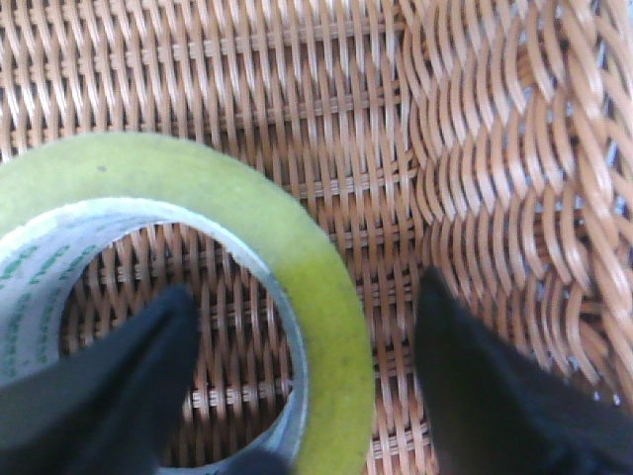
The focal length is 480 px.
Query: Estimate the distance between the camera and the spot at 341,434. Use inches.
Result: 4.3 in
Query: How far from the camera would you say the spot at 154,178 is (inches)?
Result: 4.3 in
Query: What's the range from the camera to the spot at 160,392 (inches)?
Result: 4.0 in
